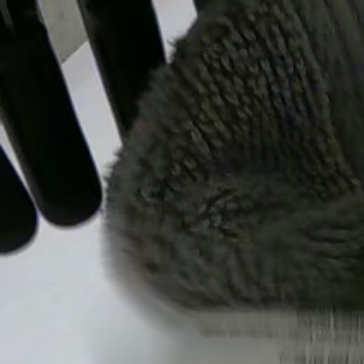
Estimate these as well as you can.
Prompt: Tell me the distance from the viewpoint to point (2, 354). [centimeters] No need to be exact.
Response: Roughly 32 centimeters from the viewpoint.

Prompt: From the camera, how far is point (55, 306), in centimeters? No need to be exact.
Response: Depth: 32 centimeters.

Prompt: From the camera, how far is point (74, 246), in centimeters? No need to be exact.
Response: Around 36 centimeters.

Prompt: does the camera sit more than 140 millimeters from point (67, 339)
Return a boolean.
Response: true

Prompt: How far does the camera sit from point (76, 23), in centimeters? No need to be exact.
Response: Around 69 centimeters.

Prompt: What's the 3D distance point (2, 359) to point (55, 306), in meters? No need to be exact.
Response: ~0.04 meters

